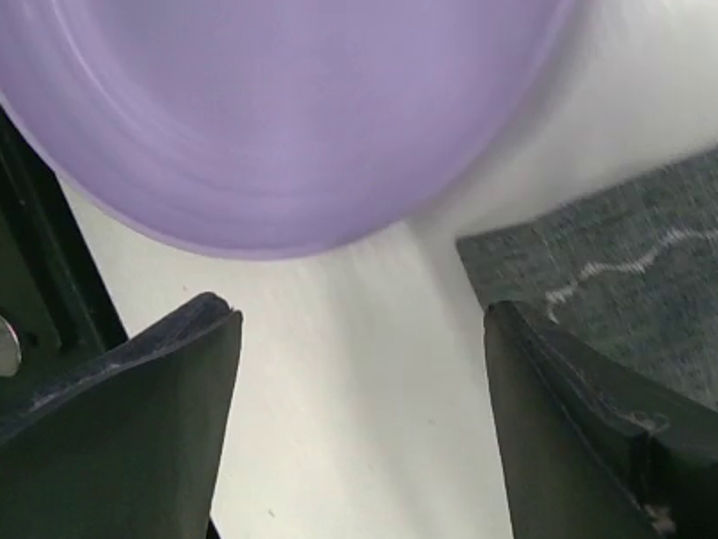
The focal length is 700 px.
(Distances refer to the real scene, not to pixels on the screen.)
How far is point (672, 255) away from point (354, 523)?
0.14 meters

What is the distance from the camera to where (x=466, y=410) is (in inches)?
8.30

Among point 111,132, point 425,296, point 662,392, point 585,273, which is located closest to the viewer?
point 662,392

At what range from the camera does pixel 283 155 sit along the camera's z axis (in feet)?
0.69

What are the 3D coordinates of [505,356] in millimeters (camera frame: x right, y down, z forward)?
(27, 16, 129)

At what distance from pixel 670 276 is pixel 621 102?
4.5 centimetres

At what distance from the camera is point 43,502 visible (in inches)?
2.56

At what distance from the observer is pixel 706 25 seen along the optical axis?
0.15 meters

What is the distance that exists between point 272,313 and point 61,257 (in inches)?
3.55

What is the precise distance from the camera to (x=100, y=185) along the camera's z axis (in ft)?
0.73

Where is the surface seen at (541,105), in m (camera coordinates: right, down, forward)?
(0.046, -0.042, 0.174)

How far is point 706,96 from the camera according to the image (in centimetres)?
15.8

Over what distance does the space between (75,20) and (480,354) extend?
16.9cm

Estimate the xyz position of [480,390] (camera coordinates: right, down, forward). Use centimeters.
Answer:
(3.6, 3.5, 20.7)

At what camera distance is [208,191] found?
22.3cm

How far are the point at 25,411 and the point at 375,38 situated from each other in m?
0.14

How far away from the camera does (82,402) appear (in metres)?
0.09

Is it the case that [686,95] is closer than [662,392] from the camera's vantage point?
No

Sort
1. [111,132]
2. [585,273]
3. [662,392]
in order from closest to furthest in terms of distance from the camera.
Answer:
[662,392]
[585,273]
[111,132]

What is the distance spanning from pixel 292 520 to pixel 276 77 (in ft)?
0.51

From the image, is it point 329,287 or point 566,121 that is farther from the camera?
point 329,287

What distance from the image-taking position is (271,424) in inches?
9.73
